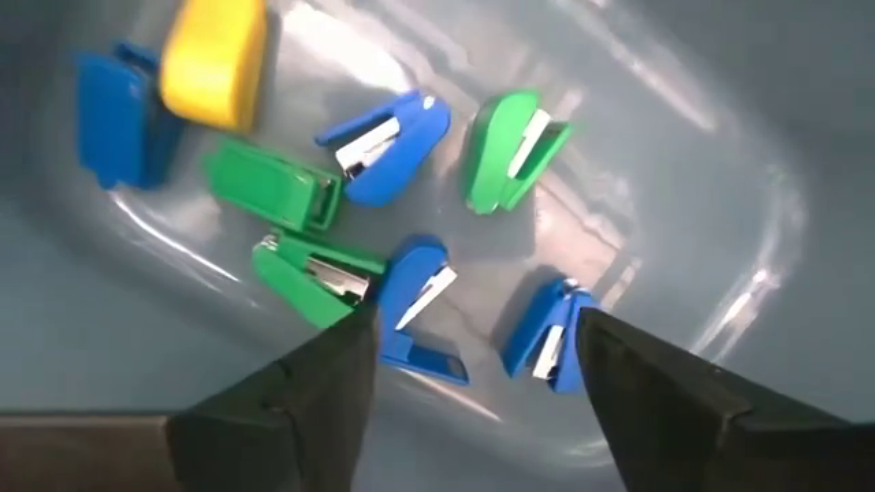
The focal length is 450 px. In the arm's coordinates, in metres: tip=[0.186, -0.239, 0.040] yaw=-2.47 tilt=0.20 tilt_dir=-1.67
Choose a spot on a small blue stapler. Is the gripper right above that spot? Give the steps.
Small blue stapler: pixel (544, 332)
Where the gripper would land: (454, 279)
Offset right in the picture ≈ 0.034 m
Offset up in the picture ≈ -0.023 m
Picture right, in the arm's axes = (cos(yaw), sin(yaw)) = (cos(-2.47), sin(-2.47)) = (-0.783, -0.622)
Picture up, in the arm's axes = (-sin(yaw), cos(yaw)) = (0.622, -0.783)
Move = offset right × picture right + offset up × picture up = 0.034 × (-0.783, -0.622) + (-0.023) × (0.622, -0.783) = (-0.041, -0.003) m
Target = tip + move = (0.186, -0.239) + (-0.041, -0.003) = (0.145, -0.242) m
Length of the move = √((-0.041)² + (-0.003)²) = 0.041 m
Lined up (within 0.02 m)? 0.041 ≥ 0.02, so no
